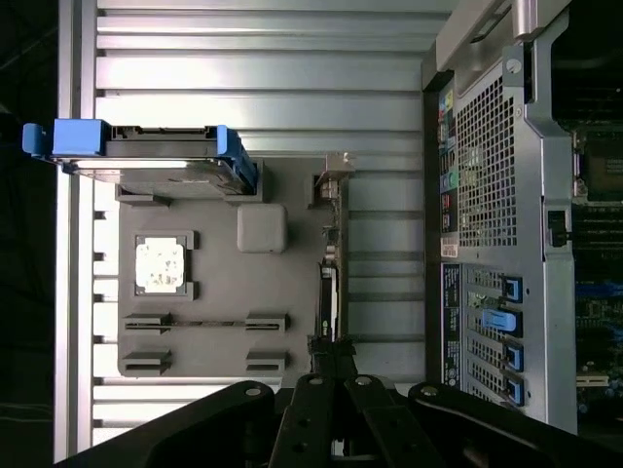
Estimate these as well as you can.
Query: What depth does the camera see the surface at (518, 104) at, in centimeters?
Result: The estimated depth of the surface at (518, 104) from the camera is 22.7cm.
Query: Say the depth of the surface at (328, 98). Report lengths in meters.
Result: The surface at (328, 98) sits 0.376m from the camera.
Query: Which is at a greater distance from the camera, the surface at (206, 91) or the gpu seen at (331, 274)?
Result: Checking the surface at (206, 91) against the gpu seen at (331, 274), the farther from the camera turns out to be the surface at (206, 91).
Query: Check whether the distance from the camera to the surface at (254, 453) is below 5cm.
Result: No.
